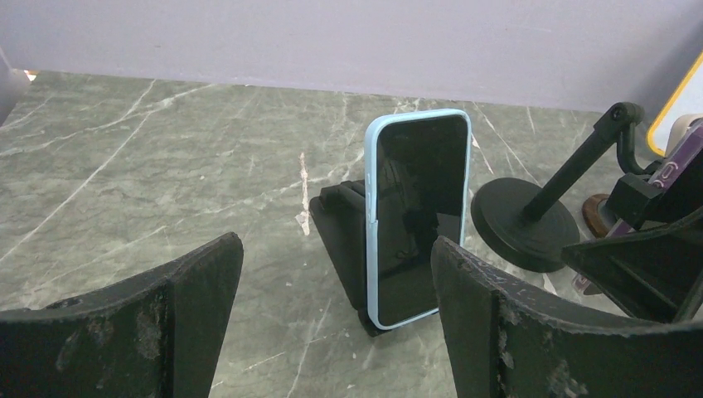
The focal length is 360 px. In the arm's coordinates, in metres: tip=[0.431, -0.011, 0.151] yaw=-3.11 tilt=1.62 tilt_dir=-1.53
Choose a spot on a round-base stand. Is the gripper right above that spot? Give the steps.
Round-base stand: pixel (528, 240)
Going straight down, the gripper lands at: (309, 358)
Offset right in the image ≈ 0.201 m
Offset up in the image ≈ 0.116 m
Image right, in the arm's axes = (cos(yaw), sin(yaw)) = (cos(-3.11), sin(-3.11)) = (-1.000, -0.032)
Image up, in the arm's axes = (-sin(yaw), cos(yaw)) = (0.032, -1.000)
Move = offset right × image right + offset up × image up = 0.201 × (-1.000, -0.032) + 0.116 × (0.032, -1.000) = (-0.197, -0.122) m
Goal = tip + move = (0.431, -0.011) + (-0.197, -0.122) = (0.234, -0.133) m
Length of the move = √((-0.197)² + (-0.122)²) = 0.232 m
Lined up (within 0.02 m)? 0.232 ≥ 0.02, so no
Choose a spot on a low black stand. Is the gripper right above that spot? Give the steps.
Low black stand: pixel (523, 220)
Going straight down, the gripper lands at: (309, 358)
Offset right in the image ≈ 0.203 m
Offset up in the image ≈ 0.140 m
Image right, in the arm's axes = (cos(yaw), sin(yaw)) = (cos(-3.11), sin(-3.11)) = (-1.000, -0.032)
Image up, in the arm's axes = (-sin(yaw), cos(yaw)) = (0.032, -1.000)
Move = offset right × image right + offset up × image up = 0.203 × (-1.000, -0.032) + 0.140 × (0.032, -1.000) = (-0.199, -0.146) m
Goal = tip + move = (0.431, -0.011) + (-0.199, -0.146) = (0.232, -0.157) m
Length of the move = √((-0.199)² + (-0.146)²) = 0.247 m
Lined up (within 0.02 m)? 0.247 ≥ 0.02, so no
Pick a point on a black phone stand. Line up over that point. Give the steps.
Black phone stand: pixel (337, 207)
Going straight down, the gripper lands at: (309, 358)
Offset right in the image ≈ 0.015 m
Offset up in the image ≈ 0.131 m
Image right, in the arm's axes = (cos(yaw), sin(yaw)) = (cos(-3.11), sin(-3.11)) = (-1.000, -0.032)
Image up, in the arm's axes = (-sin(yaw), cos(yaw)) = (0.032, -1.000)
Move = offset right × image right + offset up × image up = 0.015 × (-1.000, -0.032) + 0.131 × (0.032, -1.000) = (-0.011, -0.131) m
Goal = tip + move = (0.431, -0.011) + (-0.011, -0.131) = (0.420, -0.142) m
Length of the move = √((-0.011)² + (-0.131)²) = 0.131 m
Lined up before the move (within 0.02 m)? 0.131 ≥ 0.02, so no
